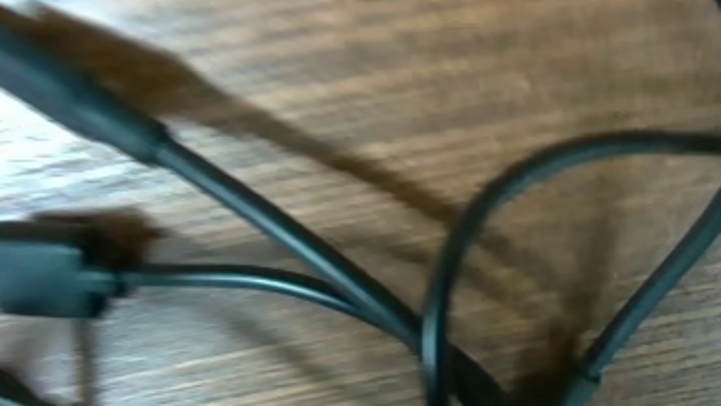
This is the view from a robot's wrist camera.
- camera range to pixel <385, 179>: 113mm.
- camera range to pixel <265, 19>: 109mm.
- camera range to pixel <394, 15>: 107mm.
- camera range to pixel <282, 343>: 122mm.
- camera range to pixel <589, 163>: 109mm.
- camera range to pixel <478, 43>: 106mm.
